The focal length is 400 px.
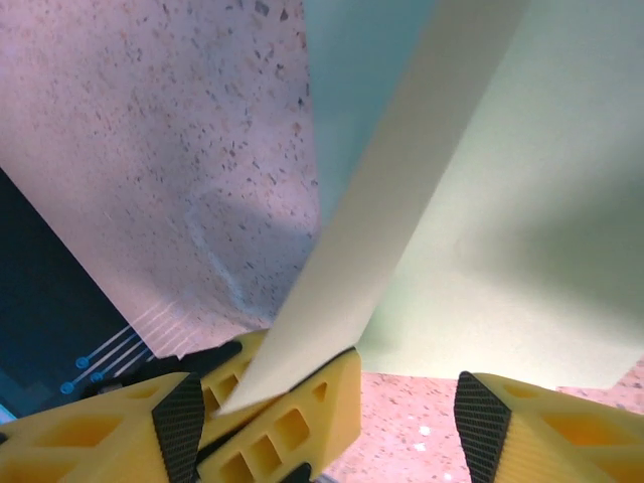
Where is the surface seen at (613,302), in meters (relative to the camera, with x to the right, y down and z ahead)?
(0.065, 0.013, 0.087)

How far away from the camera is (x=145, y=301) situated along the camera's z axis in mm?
447

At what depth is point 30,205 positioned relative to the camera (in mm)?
572

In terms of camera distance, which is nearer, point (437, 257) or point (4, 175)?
point (437, 257)

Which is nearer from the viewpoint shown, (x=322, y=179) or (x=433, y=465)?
(x=322, y=179)

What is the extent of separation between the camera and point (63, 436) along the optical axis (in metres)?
0.068

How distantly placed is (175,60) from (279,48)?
0.175 ft

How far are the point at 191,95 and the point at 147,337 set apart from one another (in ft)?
1.834

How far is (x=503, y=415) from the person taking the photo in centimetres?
7.0

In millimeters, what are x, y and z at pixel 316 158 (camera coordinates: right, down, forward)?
(-2, -27, 122)

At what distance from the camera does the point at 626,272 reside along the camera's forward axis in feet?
0.268

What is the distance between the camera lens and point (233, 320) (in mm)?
273

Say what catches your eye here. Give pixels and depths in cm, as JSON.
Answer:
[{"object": "paper plane", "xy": [503, 201], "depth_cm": 9.0}]

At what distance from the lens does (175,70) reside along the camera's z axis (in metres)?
0.142

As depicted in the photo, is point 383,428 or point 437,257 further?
point 383,428

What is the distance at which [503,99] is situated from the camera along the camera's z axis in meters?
0.077

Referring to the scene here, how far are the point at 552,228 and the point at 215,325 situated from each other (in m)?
0.271

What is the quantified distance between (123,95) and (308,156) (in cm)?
11.2
